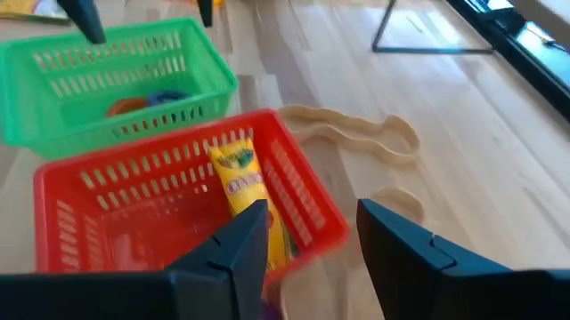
Operator: From where the camera stands, is the spot at x=28, y=57 or the spot at x=386, y=233 closer?
Robot: The spot at x=386, y=233.
Operator: From where the camera stands, is the spot at x=470, y=197 or the spot at x=276, y=46 closer?
Robot: The spot at x=470, y=197.
Operator: From where the camera stands, is the spot at x=406, y=64 or the spot at x=66, y=220 closer?
Robot: The spot at x=66, y=220.
Operator: what depth is the spot at x=272, y=278 at
Roughly is fine.
Robot: 0.15m.
Operator: how far between the spot at x=272, y=278 and the spot at x=386, y=233
Roughly is fine.
Robot: 0.09m.
Operator: How far apart are the spot at x=66, y=220 and the spot at x=28, y=57 in real space, point to point? Roughly is fine.
Robot: 0.16m.
Operator: Can you measure the spot at x=276, y=46 to the spot at x=406, y=64? Roughly is fine.
Robot: 0.18m.
